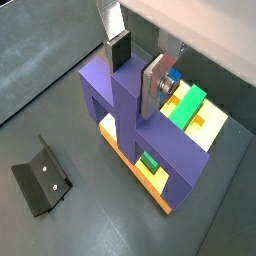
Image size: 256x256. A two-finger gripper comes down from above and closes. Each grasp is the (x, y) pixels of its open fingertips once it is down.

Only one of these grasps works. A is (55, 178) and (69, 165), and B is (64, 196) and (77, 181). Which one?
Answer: A

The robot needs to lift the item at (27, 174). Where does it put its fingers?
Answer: [[55, 172], [64, 161]]

